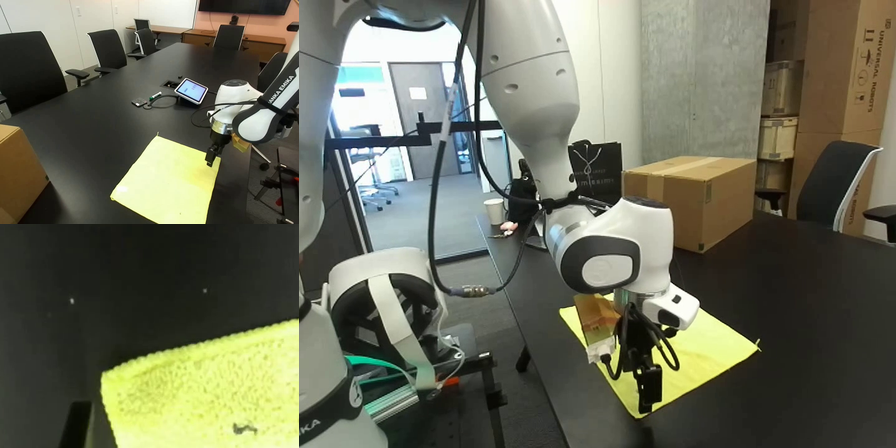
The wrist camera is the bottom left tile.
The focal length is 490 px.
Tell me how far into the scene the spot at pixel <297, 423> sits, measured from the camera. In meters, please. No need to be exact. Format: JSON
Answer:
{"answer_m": 0.18}
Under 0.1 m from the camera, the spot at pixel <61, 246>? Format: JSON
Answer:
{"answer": false}
